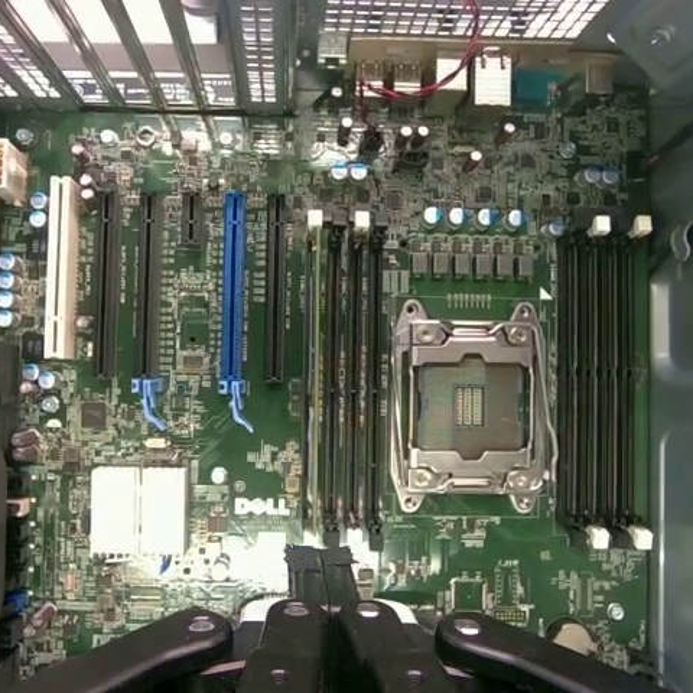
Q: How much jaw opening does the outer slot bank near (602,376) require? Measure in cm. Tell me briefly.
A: That'd be about 3.8 cm.
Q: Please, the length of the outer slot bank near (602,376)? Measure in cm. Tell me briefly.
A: It measures roughly 13.8 cm.
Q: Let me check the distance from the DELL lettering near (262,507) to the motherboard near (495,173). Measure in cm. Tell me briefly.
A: 20.3 cm
